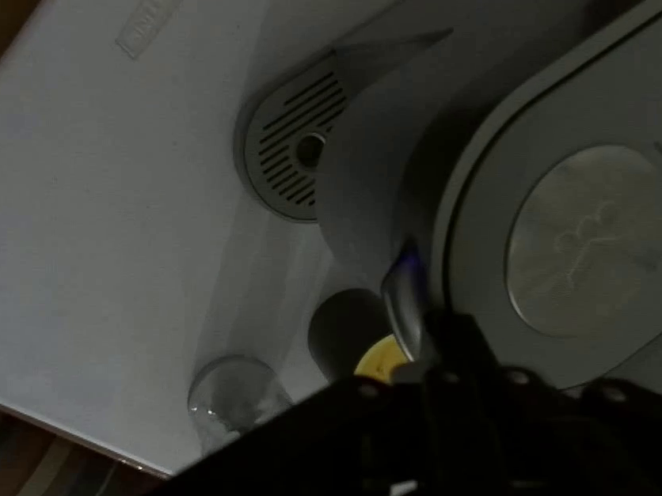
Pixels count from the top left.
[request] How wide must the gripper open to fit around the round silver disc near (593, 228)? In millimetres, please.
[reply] 64 mm
